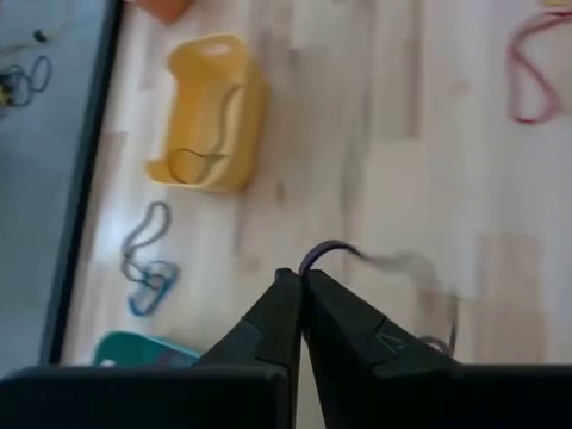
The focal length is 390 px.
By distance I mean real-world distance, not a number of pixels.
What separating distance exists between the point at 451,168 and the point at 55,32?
256.2cm

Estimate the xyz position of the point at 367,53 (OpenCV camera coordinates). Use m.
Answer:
(0.078, -0.155, 0.374)

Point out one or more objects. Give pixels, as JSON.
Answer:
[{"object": "band", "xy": [453, 329]}]

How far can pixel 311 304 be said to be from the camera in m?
0.09

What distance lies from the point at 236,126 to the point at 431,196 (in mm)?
177

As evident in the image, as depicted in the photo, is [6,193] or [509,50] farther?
[6,193]

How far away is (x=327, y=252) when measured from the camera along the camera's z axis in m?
0.35

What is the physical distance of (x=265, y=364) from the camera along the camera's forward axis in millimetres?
58

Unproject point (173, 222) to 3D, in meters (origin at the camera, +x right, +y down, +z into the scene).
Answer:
(-0.127, 0.009, 0.429)

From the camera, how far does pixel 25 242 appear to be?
1.89 m

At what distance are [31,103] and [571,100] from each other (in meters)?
2.53

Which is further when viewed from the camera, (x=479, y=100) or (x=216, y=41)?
(x=216, y=41)

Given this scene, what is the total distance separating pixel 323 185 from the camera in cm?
36.5

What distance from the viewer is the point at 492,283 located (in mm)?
293

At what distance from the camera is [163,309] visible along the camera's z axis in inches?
16.13

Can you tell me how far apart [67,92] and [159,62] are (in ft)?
6.12

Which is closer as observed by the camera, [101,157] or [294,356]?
[294,356]

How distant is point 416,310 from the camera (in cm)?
31.0
